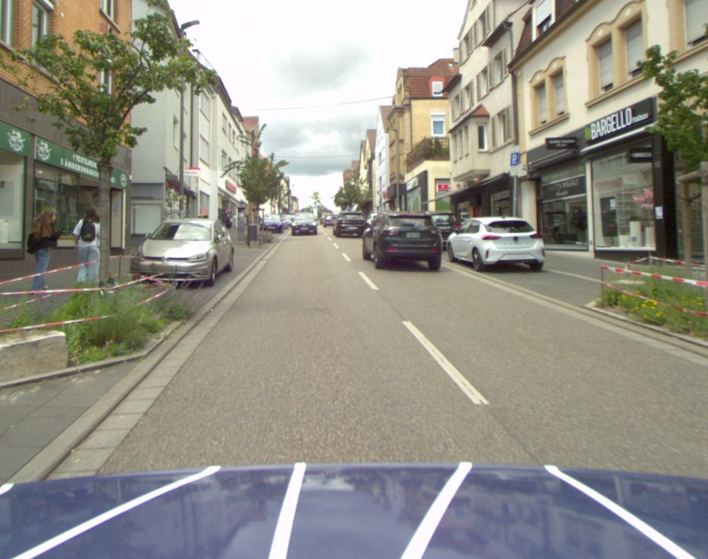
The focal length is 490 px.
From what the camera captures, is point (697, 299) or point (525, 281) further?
point (525, 281)

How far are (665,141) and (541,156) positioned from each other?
1285 cm

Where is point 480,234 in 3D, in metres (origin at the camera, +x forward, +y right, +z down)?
(13.44, 3.29, -1.26)

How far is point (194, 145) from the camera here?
28.2 meters

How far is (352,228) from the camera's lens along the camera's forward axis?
2927 centimetres

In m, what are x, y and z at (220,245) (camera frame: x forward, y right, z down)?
(11.02, -3.13, -0.79)

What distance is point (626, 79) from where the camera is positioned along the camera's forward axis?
47.6 feet

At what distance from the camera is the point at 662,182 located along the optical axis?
13501 mm

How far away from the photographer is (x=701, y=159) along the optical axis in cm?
711

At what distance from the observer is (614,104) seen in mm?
14913

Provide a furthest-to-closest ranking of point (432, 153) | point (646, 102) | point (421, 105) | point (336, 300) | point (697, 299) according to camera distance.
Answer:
1. point (421, 105)
2. point (432, 153)
3. point (646, 102)
4. point (336, 300)
5. point (697, 299)

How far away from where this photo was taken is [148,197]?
2007cm

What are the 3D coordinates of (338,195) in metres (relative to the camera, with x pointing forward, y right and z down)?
(71.17, -2.50, -12.44)

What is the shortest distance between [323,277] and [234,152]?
30300mm

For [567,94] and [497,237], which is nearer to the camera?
[497,237]

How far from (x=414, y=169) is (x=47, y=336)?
126ft

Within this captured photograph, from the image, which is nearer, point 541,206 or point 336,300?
point 336,300

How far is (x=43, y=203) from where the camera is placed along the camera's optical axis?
490 inches

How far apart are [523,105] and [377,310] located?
15880 mm

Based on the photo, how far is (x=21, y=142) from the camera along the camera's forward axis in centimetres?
983

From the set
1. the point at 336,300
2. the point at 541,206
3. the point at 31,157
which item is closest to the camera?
the point at 336,300

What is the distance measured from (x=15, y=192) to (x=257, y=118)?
178 ft

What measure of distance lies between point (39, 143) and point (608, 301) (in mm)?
12225
